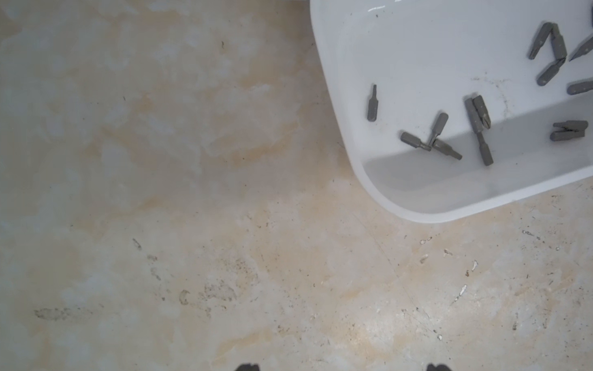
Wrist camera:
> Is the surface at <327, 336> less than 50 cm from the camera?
yes
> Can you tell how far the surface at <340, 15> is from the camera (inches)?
That's 7.9 in.
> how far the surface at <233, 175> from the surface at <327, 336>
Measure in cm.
Roughly 14.7 cm.
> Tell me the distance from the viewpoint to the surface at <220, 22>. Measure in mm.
227 mm or so.
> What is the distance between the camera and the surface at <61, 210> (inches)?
Roughly 9.7 in from the viewpoint.
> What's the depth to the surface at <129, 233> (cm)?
Depth: 23.9 cm.
